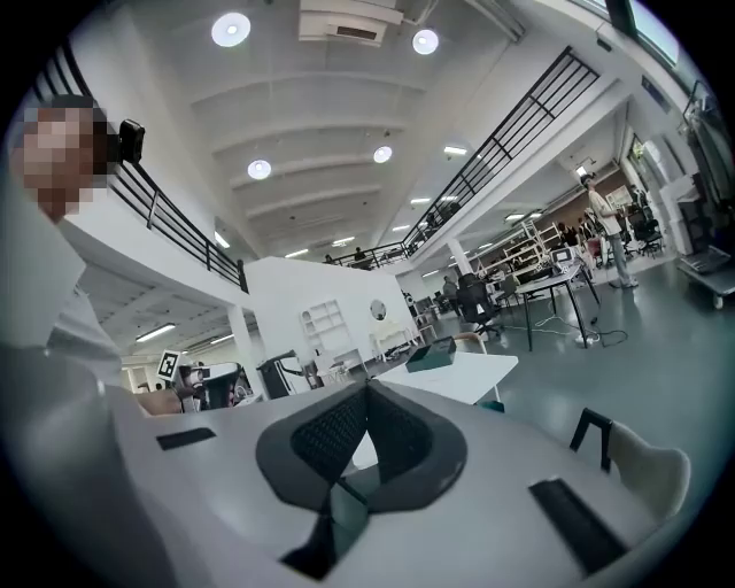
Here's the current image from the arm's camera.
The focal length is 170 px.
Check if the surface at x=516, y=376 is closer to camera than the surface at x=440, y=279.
yes
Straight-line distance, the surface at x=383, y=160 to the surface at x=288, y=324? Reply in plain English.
Just about 4.76m.
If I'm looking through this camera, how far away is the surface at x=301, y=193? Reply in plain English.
5.42m or so.
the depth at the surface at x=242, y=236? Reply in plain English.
The camera is 4.54m from the surface at x=242, y=236.
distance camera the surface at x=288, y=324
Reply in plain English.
The camera is 3.84m from the surface at x=288, y=324.
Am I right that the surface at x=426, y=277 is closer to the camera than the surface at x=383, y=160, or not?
no
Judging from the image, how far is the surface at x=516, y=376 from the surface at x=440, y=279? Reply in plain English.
Around 7.64m, point to point.
